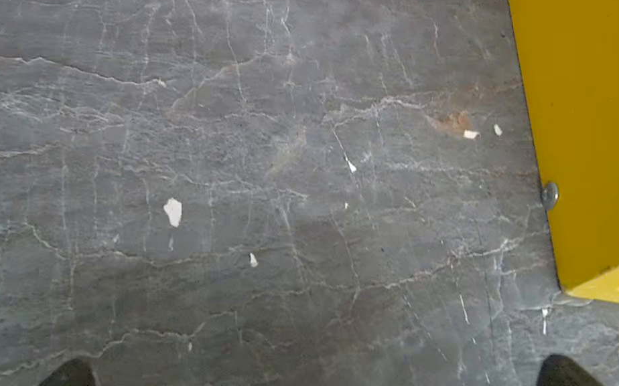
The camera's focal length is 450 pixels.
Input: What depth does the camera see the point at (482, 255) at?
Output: About 177 mm
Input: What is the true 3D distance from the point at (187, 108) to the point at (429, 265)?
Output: About 115 mm
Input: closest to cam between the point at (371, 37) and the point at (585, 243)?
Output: The point at (585, 243)
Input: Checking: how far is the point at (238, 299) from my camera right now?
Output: About 160 mm
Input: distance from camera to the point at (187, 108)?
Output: About 190 mm
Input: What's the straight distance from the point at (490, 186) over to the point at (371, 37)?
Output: About 89 mm
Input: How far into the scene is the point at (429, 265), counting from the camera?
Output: About 173 mm
